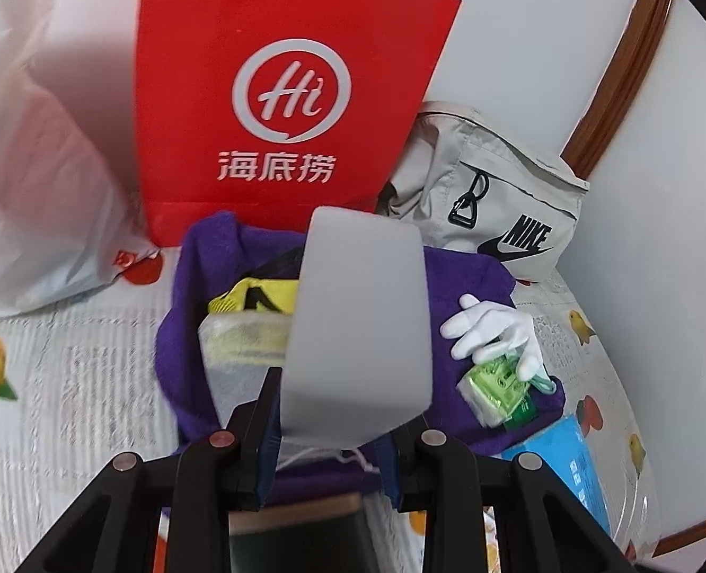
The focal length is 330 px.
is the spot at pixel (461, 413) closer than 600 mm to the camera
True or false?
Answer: true
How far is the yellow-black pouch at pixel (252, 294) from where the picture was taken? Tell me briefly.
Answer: Approximately 237 mm.
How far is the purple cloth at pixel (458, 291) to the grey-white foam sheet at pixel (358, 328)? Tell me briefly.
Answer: ~317 mm
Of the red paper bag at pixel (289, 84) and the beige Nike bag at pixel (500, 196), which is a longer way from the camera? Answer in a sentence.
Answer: The beige Nike bag is the farther one.
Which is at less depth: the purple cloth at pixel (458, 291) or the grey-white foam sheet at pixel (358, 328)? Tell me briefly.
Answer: Should be the grey-white foam sheet.
